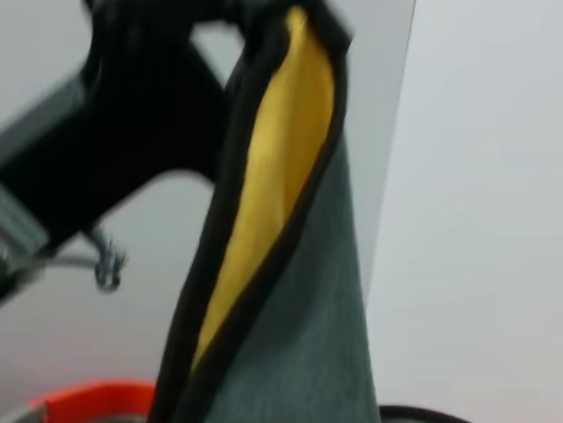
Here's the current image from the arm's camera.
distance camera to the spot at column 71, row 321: 644 mm
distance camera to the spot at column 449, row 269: 705 mm
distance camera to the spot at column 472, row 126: 706 mm
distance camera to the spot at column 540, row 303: 637 mm
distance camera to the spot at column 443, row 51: 741 mm
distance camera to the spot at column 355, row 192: 756 mm
